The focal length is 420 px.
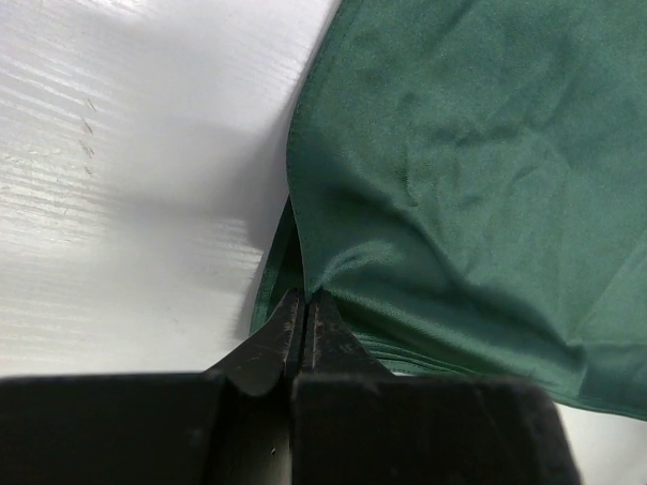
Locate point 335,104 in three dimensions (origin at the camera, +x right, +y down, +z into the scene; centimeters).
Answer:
(0.5, -5.6, 17.2)

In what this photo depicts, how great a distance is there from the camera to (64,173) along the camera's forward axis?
0.149 m

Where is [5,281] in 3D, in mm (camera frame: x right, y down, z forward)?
(-120, 15, 157)

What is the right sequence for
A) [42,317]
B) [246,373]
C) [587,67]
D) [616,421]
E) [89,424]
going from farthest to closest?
[616,421], [587,67], [42,317], [246,373], [89,424]

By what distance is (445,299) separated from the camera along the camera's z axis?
232 mm

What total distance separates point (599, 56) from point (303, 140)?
150 millimetres

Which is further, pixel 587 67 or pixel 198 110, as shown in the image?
pixel 587 67

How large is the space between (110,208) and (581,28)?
0.714 feet

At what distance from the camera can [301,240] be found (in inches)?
7.35

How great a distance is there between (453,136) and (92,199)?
0.153 m

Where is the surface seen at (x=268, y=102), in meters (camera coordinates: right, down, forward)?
(-0.021, -0.054, 0.163)

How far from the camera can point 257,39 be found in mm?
153

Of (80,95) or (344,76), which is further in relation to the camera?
(344,76)

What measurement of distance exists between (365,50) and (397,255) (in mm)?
93

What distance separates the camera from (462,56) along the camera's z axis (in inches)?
7.04

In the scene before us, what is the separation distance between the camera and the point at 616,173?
238 millimetres

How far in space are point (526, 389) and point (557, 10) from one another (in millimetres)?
207

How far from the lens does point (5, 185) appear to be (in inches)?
5.69

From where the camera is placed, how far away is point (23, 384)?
0.110 ft

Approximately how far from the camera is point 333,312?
0.117 metres

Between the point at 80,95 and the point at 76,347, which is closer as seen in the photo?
the point at 80,95

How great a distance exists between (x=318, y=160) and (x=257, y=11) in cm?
5.9

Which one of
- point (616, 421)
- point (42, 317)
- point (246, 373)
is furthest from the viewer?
point (616, 421)
